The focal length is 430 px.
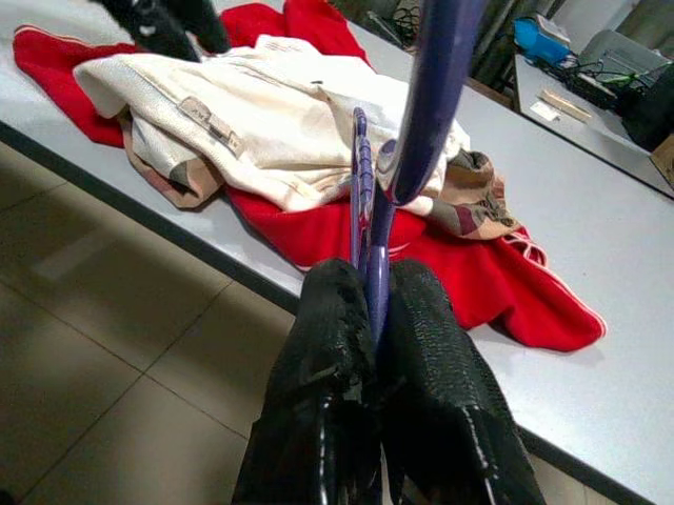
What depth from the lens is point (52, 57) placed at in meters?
0.323

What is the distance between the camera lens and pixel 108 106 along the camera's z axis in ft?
0.904

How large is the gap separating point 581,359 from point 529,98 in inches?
31.15

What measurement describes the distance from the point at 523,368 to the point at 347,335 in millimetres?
263

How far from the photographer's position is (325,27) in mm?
613

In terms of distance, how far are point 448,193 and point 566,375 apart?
6.76 inches

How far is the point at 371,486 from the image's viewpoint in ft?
0.206

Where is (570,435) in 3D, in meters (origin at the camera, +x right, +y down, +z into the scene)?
(0.143, 0.114, 0.260)

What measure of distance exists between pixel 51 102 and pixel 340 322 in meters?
0.323

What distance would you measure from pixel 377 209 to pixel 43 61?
0.358 metres

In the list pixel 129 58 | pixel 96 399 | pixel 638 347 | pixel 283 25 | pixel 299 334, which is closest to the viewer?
pixel 299 334

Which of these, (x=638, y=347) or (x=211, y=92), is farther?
(x=638, y=347)

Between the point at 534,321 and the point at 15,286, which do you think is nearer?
the point at 534,321

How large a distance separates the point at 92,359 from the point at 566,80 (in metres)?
1.483

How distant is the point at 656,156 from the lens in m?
0.950

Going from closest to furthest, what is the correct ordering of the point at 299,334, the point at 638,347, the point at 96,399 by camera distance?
the point at 299,334, the point at 638,347, the point at 96,399

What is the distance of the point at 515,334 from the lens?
0.984ft

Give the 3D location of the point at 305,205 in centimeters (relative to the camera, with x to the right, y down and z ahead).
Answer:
(-2.0, -2.9, 29.2)

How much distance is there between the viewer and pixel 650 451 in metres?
0.276

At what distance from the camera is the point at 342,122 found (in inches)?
12.92

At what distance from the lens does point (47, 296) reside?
94.9 cm

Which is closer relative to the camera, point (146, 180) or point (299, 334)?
point (299, 334)

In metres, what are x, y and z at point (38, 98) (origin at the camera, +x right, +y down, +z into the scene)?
(-0.204, -0.103, 0.295)
